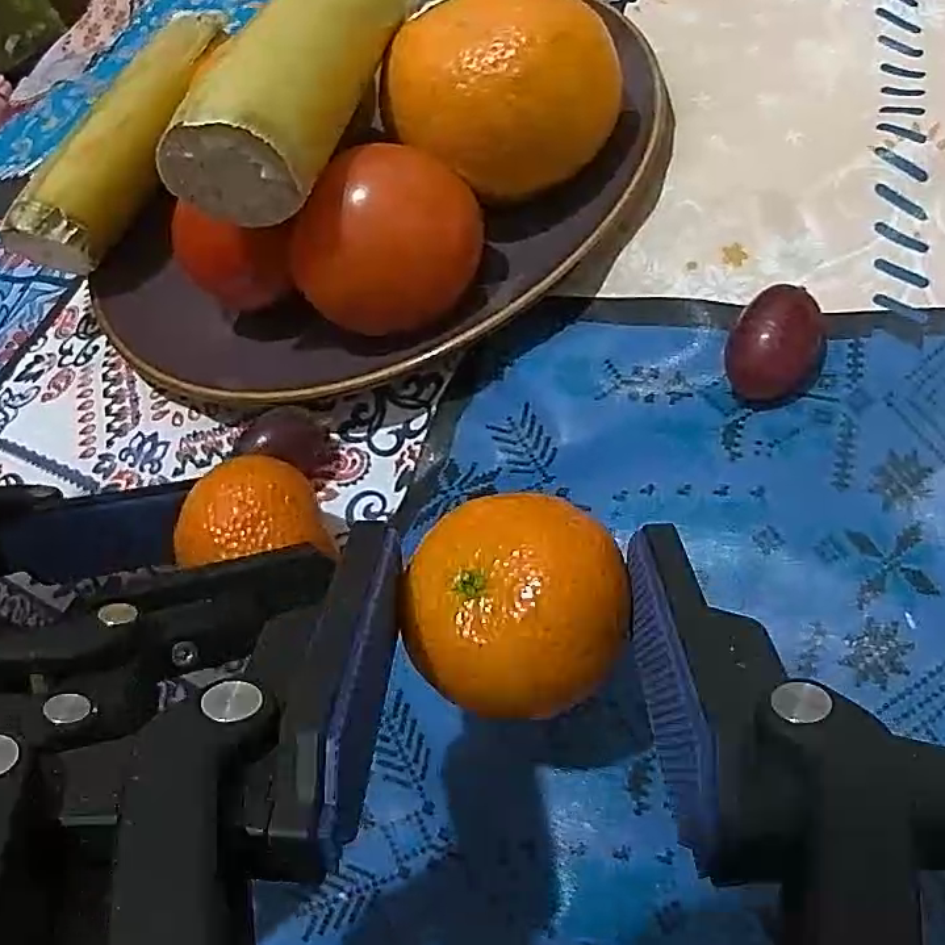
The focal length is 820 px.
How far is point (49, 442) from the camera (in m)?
0.21
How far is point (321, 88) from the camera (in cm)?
18.0
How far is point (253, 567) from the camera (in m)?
0.14
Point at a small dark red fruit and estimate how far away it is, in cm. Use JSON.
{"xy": [774, 345], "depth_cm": 16.9}
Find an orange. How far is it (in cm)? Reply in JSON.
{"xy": [518, 599], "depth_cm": 10.6}
